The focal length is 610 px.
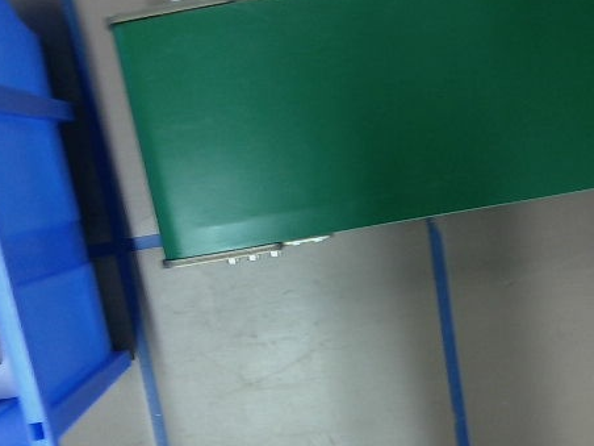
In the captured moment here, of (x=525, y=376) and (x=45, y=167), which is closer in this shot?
(x=45, y=167)

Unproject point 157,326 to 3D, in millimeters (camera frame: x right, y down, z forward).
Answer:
(-109, 81, 482)

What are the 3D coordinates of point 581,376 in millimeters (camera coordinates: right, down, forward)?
(224, 121, 460)

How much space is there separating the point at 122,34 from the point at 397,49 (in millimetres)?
170

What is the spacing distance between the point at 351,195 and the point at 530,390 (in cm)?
22.4

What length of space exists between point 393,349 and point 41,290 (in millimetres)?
253

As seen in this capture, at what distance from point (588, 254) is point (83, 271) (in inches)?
14.90

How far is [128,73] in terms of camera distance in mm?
396

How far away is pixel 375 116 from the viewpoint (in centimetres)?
38.7

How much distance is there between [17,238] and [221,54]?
0.543ft

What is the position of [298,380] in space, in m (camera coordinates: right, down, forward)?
(0.001, 0.125, 0.478)

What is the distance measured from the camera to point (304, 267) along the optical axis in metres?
0.469

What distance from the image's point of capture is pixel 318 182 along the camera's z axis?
15.47 inches

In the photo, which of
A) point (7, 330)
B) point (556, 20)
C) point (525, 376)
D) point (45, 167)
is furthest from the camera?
point (525, 376)

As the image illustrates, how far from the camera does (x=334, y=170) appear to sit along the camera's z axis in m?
0.392

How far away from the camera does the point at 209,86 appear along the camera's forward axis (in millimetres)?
393

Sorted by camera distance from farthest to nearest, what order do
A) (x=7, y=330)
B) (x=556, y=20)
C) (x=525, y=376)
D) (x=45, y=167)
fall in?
(x=525, y=376) > (x=45, y=167) > (x=556, y=20) > (x=7, y=330)

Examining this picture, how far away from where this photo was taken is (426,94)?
38.3 centimetres

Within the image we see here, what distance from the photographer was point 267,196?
396 millimetres

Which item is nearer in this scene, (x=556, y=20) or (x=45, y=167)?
(x=556, y=20)

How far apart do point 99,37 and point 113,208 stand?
0.407 feet

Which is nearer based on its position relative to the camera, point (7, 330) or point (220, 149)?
point (7, 330)

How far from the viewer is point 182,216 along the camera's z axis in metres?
0.402
